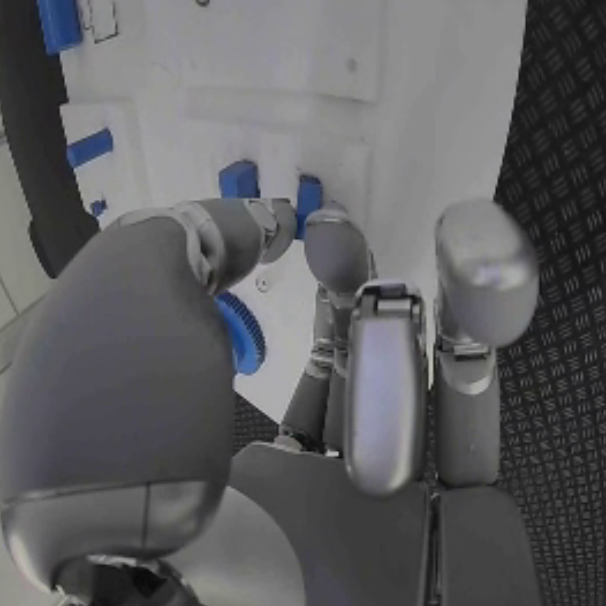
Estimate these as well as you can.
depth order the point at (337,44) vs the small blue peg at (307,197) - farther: small blue peg at (307,197)
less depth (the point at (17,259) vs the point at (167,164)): point at (167,164)
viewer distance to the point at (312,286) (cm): 17.9
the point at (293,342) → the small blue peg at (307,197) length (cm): 9.9
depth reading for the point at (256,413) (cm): 31.2
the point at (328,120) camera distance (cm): 12.5
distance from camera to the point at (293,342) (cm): 21.3
